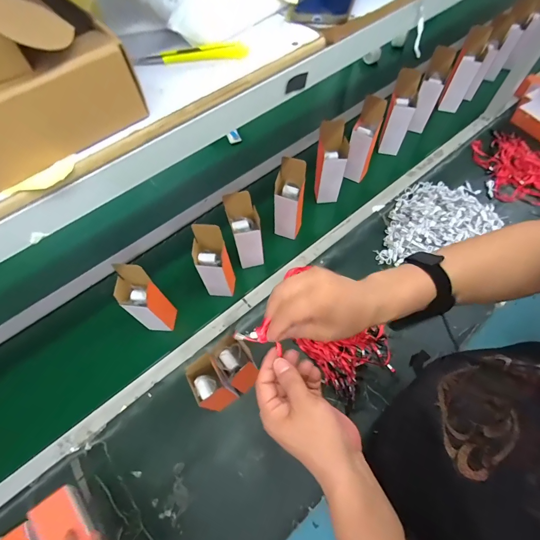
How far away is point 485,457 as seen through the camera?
271 millimetres

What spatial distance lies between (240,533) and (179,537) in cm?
11.7

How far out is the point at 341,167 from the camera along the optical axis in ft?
2.65

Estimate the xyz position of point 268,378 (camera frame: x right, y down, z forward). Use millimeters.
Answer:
(-1, 125, 354)

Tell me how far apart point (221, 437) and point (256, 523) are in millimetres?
170

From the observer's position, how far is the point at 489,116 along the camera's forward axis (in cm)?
107.0

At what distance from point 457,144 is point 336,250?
1.949 ft

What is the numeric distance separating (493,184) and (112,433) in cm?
122.2

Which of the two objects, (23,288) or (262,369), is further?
(23,288)

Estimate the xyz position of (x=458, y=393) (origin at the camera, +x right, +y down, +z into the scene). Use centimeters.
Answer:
(21.6, 14.2, 35.0)

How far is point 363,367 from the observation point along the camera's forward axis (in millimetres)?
707

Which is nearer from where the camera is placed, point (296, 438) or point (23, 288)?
point (296, 438)

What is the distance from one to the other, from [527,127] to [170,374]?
132.8 cm

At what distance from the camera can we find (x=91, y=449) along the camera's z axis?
2.163 ft

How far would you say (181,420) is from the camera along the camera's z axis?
691mm

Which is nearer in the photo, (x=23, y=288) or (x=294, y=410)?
(x=294, y=410)

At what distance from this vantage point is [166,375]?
72.7cm

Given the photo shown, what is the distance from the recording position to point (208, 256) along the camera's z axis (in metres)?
0.69

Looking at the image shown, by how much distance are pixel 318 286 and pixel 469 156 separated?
0.98 meters

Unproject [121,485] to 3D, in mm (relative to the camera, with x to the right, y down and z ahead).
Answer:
(-306, 445, 633)

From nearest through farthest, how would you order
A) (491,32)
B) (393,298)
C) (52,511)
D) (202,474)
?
(393,298)
(52,511)
(202,474)
(491,32)

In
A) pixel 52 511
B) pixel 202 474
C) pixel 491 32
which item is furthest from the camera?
pixel 491 32

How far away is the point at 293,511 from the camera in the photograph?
602 mm
